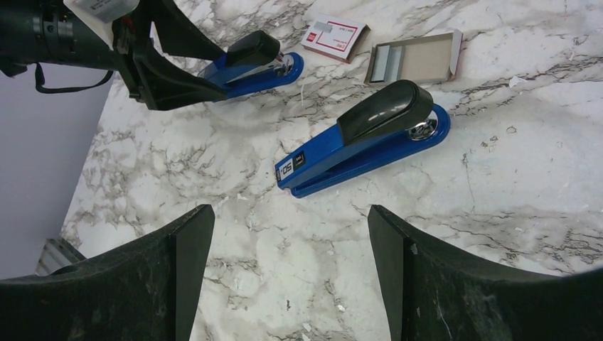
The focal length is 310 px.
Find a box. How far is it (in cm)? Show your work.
Position in the image: (335, 35)
Endpoints: (328, 56), (341, 19)
Apparent span = √((341 - 328)² + (56 - 19)²) = 39 px
Real span ≈ 4.2 cm
Distance from the camera = focal length · real span / apparent span = 310 · 4.2 / 39 = 33.4 cm
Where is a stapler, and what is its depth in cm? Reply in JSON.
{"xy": [390, 127], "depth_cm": 21.4}
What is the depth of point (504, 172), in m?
0.21
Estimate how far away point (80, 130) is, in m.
0.66
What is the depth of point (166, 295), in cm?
9.6
